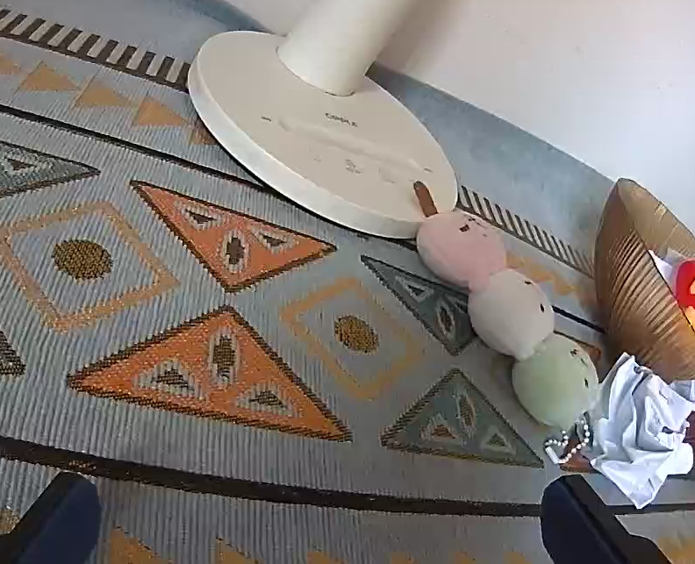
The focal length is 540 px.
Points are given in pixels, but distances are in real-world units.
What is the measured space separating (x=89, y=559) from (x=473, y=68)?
384 mm

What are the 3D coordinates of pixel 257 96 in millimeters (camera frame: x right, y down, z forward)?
(-41, -88, 242)

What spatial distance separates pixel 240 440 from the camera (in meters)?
0.143

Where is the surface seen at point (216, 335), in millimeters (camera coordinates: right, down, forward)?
(-40, 16, 163)

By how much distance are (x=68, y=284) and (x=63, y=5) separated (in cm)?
19.6

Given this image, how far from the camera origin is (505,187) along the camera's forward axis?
0.399 m

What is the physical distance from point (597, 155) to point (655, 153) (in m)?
0.068

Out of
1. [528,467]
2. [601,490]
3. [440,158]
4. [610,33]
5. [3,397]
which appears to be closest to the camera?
[3,397]

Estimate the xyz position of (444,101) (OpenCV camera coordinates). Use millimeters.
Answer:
(74, -137, 389)

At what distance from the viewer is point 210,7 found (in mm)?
309

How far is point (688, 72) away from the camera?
0.378 metres

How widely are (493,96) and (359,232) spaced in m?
0.221

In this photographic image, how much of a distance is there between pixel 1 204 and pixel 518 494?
21.3cm

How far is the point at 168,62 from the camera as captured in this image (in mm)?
253

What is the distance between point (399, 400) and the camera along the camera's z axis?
0.189m

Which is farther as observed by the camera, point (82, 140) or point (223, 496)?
point (82, 140)

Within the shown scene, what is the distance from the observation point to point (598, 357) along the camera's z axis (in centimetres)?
31.3

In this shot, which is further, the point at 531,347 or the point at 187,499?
the point at 531,347

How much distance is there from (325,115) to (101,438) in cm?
19.7

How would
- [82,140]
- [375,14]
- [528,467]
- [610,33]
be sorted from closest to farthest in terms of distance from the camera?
[82,140], [528,467], [375,14], [610,33]

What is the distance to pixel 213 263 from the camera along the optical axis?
182mm

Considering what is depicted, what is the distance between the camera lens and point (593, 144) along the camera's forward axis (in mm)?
434

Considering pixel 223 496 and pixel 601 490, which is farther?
pixel 601 490
